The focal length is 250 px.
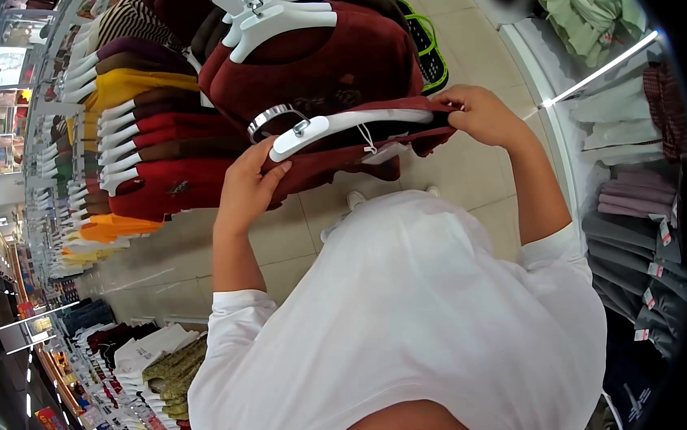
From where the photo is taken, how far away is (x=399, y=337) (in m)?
0.190

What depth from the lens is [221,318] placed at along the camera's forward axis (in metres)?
0.320

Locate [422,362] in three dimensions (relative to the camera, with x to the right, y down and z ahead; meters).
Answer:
(0.065, 0.115, 0.163)

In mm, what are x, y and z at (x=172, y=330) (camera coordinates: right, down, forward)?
(-1132, 798, 1254)

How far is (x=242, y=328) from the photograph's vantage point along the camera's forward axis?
0.943 feet

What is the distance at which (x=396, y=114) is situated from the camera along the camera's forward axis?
12.73 inches

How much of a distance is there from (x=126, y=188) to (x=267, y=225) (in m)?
1.005

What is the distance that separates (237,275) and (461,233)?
1.044 feet

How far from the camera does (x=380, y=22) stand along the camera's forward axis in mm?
299

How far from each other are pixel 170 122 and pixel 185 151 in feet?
0.313

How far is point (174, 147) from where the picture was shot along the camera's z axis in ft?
1.488

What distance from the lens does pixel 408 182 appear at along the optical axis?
4.261ft

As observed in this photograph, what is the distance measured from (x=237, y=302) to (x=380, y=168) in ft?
1.853

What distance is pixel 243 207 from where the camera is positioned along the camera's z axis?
0.996 ft

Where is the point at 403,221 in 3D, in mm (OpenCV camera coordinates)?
(79, 8, 322)

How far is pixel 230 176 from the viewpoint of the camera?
1.003ft
